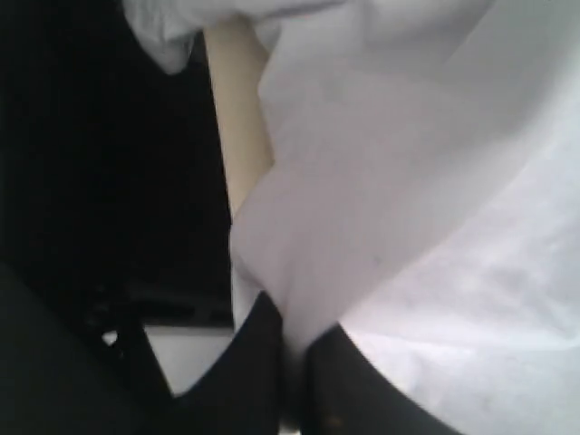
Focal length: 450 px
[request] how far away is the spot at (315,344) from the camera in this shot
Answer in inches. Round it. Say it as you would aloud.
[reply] three inches
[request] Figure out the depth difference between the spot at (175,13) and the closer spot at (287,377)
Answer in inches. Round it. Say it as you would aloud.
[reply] six inches
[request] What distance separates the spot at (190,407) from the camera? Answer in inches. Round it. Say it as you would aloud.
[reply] three inches
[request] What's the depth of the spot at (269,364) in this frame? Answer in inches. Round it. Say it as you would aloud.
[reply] three inches
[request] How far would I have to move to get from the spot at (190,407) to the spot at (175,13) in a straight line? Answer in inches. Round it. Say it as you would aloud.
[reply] nine inches
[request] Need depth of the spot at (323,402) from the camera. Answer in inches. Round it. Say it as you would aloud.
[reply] three inches
